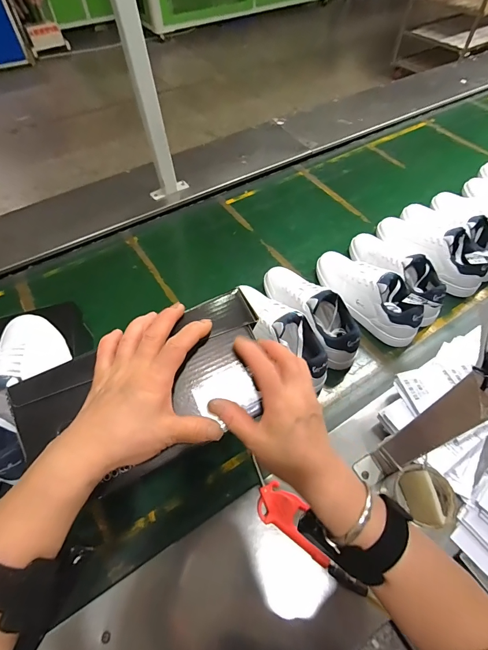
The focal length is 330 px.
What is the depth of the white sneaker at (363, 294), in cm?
74.7
